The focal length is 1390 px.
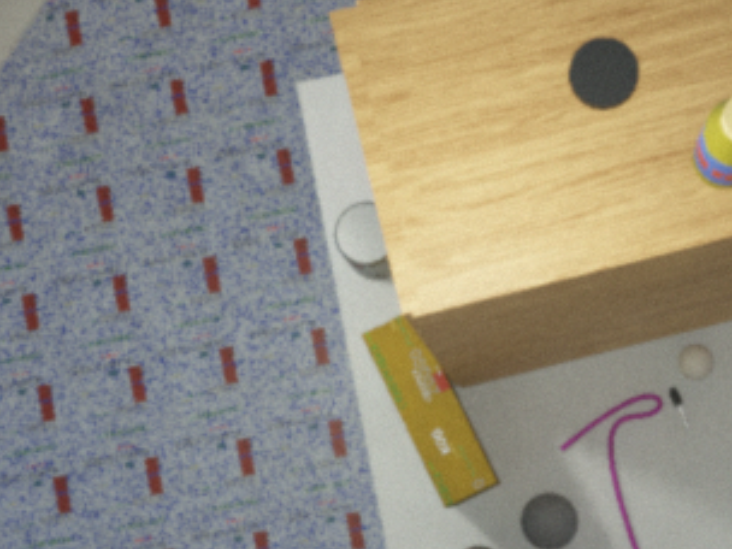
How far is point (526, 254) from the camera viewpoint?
1.00 metres

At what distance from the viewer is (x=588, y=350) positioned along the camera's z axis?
154.6cm

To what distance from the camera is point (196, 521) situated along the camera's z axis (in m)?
2.35

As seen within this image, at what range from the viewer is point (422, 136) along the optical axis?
1019 mm

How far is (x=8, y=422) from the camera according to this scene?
7.912 ft

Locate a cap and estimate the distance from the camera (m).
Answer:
(603, 73), 0.998 m

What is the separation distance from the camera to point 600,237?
99.1cm
